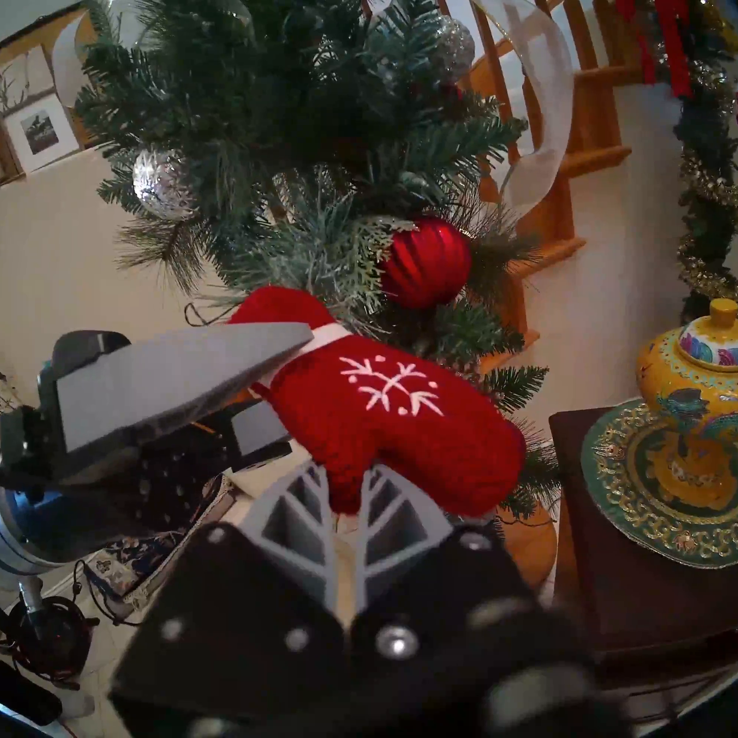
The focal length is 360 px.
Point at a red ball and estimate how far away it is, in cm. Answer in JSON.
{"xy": [427, 262], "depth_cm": 26.5}
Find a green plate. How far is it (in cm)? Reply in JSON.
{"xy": [629, 439], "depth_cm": 40.5}
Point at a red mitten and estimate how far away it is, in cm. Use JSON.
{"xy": [358, 401], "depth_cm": 10.5}
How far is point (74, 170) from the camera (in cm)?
118.2
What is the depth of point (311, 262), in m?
0.23
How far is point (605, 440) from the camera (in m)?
0.42
